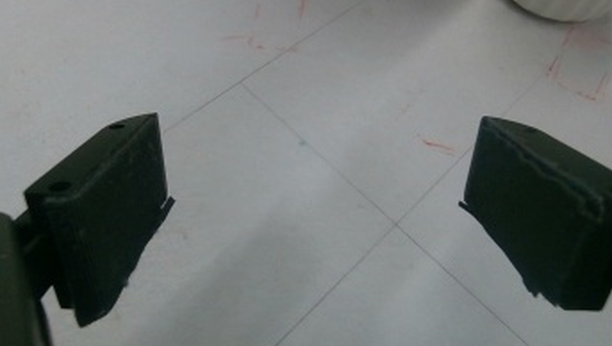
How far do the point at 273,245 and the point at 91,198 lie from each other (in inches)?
3.22

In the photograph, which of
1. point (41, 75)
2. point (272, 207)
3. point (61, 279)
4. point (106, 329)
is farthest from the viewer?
point (41, 75)

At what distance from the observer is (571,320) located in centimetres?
13.6

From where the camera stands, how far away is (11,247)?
0.06 meters

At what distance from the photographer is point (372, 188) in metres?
0.15

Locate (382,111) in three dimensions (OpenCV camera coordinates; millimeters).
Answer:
(34, -27, 173)

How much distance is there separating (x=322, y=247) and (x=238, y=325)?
40 mm

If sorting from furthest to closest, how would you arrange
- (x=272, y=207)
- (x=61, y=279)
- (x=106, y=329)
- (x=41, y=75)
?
(x=41, y=75)
(x=272, y=207)
(x=106, y=329)
(x=61, y=279)

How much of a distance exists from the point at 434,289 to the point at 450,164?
0.174 ft

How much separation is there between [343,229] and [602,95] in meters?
0.14

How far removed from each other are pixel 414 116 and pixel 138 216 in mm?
128

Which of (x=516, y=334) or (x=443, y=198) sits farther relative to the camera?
(x=443, y=198)

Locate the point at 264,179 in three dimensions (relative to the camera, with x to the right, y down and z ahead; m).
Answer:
(-0.016, 0.002, 0.154)

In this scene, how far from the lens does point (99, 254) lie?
0.07m

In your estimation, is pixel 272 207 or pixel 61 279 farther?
pixel 272 207

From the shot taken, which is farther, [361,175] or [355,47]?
[355,47]

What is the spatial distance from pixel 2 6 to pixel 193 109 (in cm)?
12.1

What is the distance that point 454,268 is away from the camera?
141 mm

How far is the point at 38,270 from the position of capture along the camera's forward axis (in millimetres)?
65

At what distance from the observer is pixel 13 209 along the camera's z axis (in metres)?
0.14

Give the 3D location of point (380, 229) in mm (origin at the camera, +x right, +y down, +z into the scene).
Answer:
(28, 21, 147)

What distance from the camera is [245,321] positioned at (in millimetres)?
128

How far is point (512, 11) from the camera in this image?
21.0 centimetres
